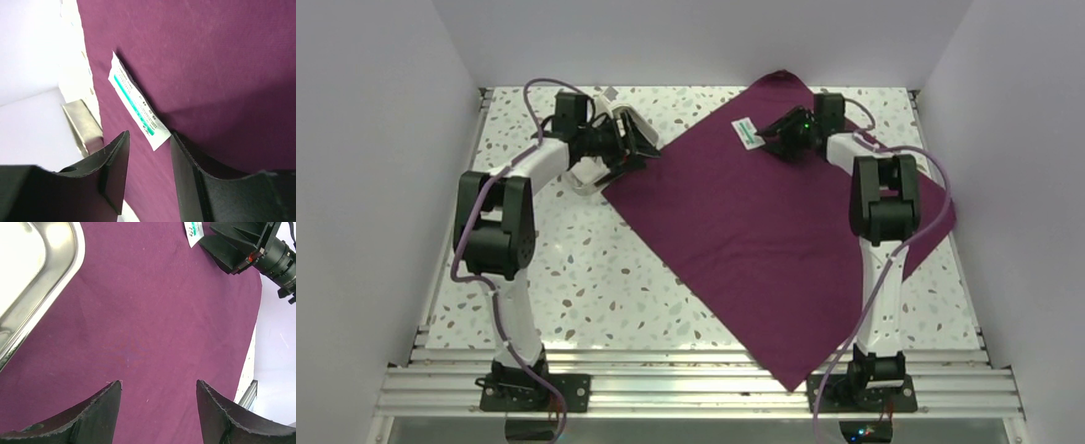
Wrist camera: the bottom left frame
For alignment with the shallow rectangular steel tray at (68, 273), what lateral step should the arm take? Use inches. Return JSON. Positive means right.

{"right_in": -2.5}

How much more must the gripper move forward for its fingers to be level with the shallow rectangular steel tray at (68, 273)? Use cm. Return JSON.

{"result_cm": 5.4}

